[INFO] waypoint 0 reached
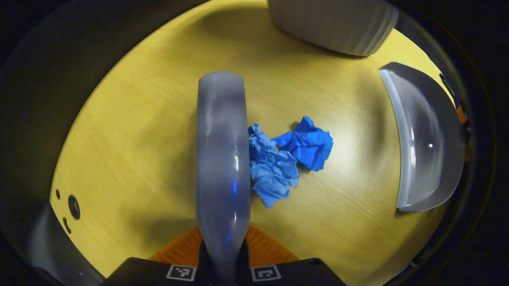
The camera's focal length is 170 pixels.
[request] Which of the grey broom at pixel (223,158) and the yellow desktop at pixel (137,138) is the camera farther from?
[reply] yellow desktop
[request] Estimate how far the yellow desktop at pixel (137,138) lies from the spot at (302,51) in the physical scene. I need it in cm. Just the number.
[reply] 25.4
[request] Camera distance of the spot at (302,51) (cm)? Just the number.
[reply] 19.3
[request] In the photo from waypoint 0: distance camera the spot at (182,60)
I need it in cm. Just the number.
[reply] 18.9
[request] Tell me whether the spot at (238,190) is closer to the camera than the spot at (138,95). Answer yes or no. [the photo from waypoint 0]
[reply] yes
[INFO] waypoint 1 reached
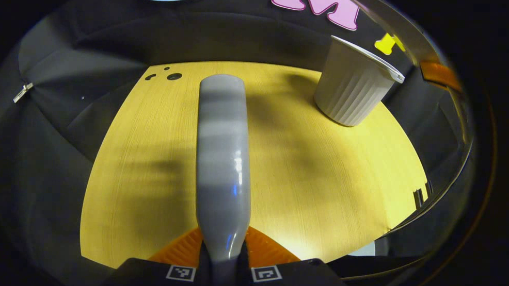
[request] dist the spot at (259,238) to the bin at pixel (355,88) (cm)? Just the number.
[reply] 40.4
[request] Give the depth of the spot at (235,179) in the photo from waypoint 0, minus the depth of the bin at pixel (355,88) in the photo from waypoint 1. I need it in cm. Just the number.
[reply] -22.5
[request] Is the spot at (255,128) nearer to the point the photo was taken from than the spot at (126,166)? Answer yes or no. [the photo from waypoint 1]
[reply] no
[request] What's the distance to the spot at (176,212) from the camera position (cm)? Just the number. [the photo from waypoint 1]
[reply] 22.2
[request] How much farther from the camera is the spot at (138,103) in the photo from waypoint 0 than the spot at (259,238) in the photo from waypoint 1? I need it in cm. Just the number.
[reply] 6.5
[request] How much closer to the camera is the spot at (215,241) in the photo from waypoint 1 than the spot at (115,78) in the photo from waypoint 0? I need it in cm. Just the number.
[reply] 9.5
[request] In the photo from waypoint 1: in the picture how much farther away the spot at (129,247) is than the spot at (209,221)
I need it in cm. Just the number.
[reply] 6.2
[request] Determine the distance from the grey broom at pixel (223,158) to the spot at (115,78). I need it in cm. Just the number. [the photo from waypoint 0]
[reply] 26.3
